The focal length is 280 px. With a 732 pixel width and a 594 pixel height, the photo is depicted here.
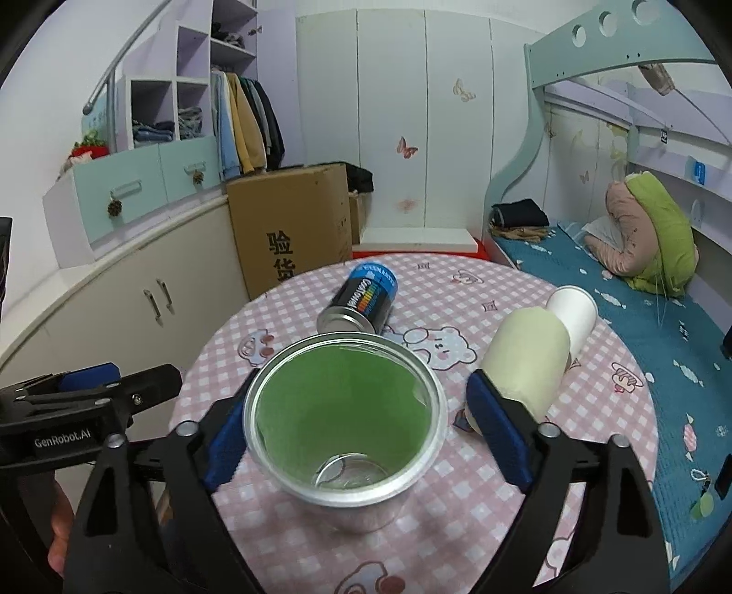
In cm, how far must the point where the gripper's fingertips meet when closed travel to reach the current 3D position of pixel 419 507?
12.2

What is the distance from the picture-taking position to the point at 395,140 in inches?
57.40

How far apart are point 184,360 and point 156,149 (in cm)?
76.3

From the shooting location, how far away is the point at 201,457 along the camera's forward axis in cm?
6.2

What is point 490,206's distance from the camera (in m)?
1.55

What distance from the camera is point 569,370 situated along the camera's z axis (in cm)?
24.9

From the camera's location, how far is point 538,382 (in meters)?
0.17

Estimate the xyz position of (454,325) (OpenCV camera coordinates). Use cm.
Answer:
(11.0, 3.5, 34.2)

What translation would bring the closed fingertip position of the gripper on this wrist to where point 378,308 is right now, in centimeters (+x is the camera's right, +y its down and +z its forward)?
(1.1, -2.5, 16.6)

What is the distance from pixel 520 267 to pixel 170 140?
154.8 centimetres

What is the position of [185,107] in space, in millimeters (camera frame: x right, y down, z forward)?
(-839, -880, 881)

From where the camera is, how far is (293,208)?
1003 millimetres

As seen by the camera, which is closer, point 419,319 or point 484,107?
point 419,319

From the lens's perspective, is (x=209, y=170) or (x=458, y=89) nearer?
(x=209, y=170)

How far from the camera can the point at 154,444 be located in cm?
6.3

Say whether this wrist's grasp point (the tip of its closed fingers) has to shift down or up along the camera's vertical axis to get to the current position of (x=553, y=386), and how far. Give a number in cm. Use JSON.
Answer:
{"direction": "down", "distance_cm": 3.4}

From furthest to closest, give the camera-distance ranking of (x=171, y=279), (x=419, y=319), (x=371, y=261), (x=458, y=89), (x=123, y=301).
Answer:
(x=458, y=89) > (x=171, y=279) > (x=123, y=301) > (x=371, y=261) > (x=419, y=319)

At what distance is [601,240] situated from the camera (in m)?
1.11

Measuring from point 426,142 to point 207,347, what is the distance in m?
1.58

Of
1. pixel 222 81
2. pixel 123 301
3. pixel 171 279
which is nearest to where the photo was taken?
pixel 123 301

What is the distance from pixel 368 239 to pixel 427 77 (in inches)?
40.99

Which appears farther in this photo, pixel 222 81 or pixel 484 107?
pixel 484 107

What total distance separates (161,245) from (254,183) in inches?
16.94

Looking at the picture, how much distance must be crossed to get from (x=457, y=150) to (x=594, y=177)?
3.311 ft

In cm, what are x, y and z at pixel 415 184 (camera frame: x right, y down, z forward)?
(29.4, -67.7, 158.1)

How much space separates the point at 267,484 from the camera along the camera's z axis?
0.17 metres

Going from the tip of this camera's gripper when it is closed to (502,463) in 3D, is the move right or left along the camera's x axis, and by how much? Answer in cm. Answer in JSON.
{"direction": "right", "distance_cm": 4.3}
